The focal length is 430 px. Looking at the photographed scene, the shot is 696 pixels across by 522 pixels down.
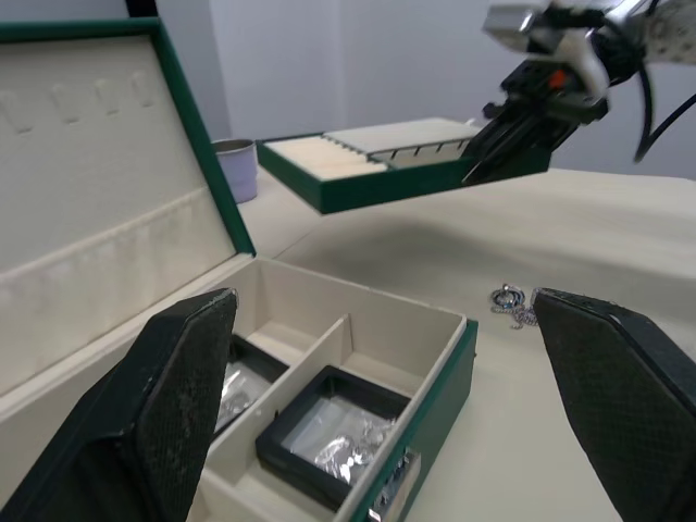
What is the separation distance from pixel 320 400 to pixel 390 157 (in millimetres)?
198

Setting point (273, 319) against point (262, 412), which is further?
point (273, 319)

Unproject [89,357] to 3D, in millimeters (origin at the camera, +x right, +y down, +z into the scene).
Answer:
(-154, 57, 252)

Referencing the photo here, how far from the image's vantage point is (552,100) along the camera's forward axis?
0.303 metres

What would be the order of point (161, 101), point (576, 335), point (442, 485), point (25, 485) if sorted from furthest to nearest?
point (161, 101), point (442, 485), point (576, 335), point (25, 485)

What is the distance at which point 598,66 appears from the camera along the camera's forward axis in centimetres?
28.8

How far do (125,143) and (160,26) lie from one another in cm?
8.0

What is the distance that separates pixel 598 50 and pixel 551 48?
40 mm

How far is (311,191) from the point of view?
0.315 metres

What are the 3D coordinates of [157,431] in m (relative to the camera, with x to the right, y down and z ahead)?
(-0.027, 0.024, 0.060)

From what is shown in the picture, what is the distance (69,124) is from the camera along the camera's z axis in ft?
0.860

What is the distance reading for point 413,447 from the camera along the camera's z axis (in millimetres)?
188

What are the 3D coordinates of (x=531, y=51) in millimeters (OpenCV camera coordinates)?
(127, -146, 294)

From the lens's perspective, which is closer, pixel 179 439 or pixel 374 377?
pixel 179 439

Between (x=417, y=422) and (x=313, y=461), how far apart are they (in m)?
0.068

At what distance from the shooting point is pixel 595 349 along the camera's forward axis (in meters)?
0.077

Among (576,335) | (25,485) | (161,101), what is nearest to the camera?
(25,485)

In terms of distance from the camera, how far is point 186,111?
29.8 cm

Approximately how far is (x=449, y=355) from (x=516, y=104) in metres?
0.206

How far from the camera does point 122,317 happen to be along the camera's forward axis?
28.8cm

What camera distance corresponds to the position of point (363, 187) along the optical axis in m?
0.310

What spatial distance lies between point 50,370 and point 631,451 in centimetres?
27.8

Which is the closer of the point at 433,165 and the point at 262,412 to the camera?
the point at 262,412
